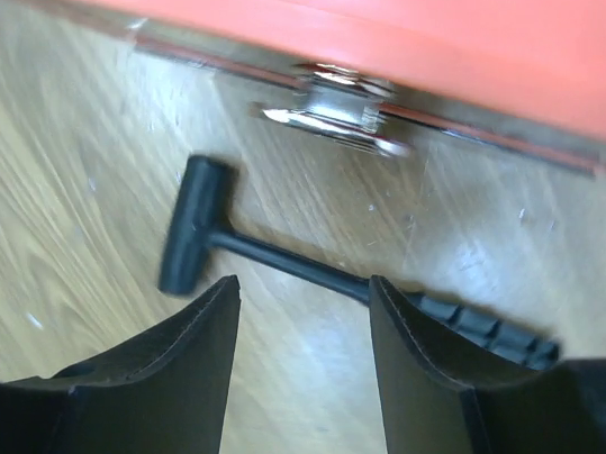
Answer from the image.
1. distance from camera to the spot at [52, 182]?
25.3 centimeters
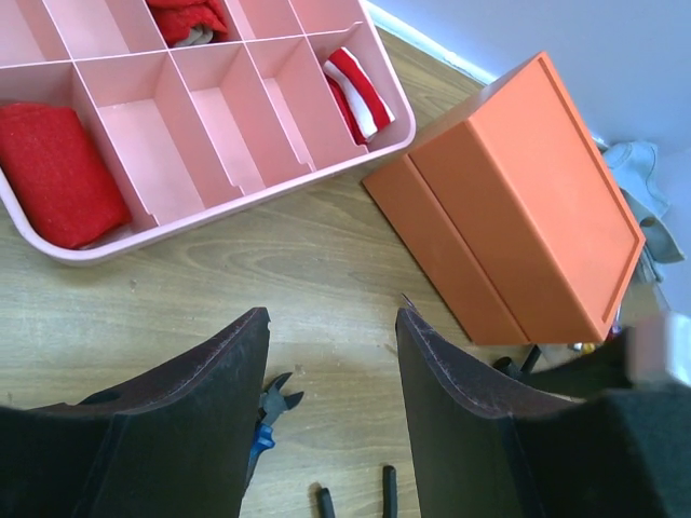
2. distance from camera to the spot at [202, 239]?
34.3 centimeters
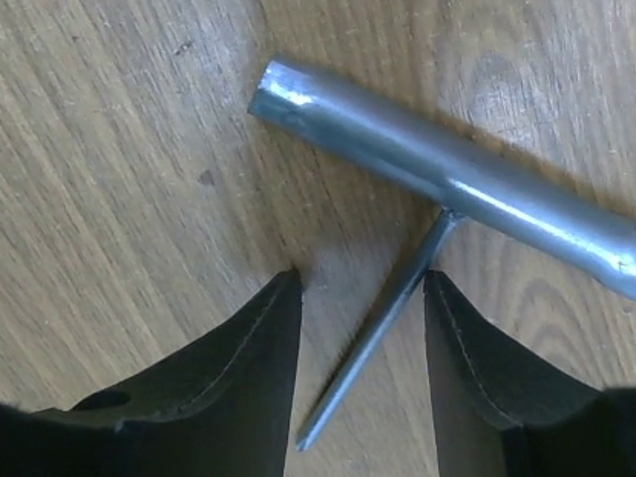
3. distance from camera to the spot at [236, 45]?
12.6 centimeters
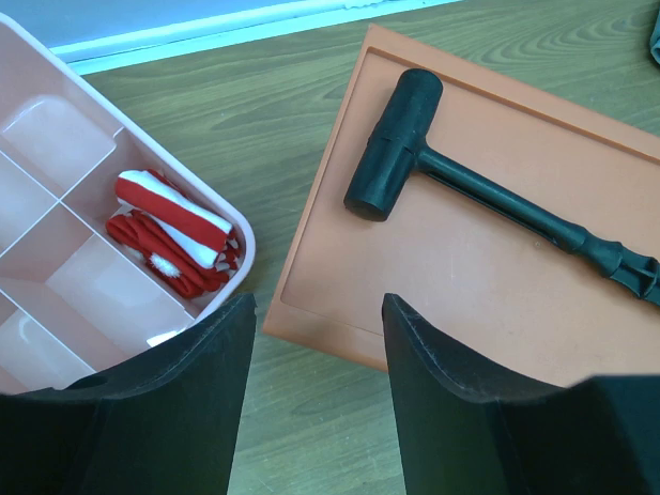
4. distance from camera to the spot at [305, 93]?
36.1 centimeters
